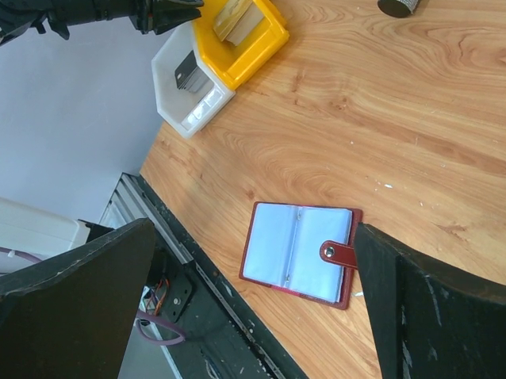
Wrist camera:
How far are the tips of the gripper jaws from the card holder @ [251, 276], in centimeters? No need to be exact. Digits only.
Answer:
29
